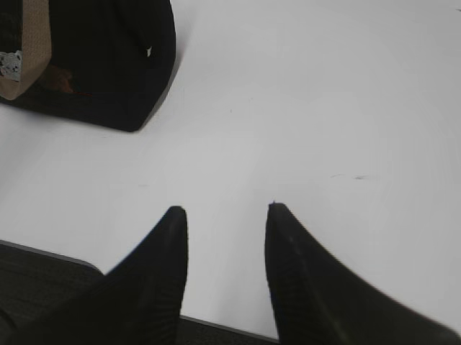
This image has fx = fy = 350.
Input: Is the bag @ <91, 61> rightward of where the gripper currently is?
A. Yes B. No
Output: B.
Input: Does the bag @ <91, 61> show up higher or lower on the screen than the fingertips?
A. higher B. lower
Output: A.
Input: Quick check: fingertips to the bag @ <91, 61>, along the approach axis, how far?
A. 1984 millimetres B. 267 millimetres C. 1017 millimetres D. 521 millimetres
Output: B.
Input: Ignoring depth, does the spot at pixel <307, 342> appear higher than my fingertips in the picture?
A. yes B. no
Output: B.
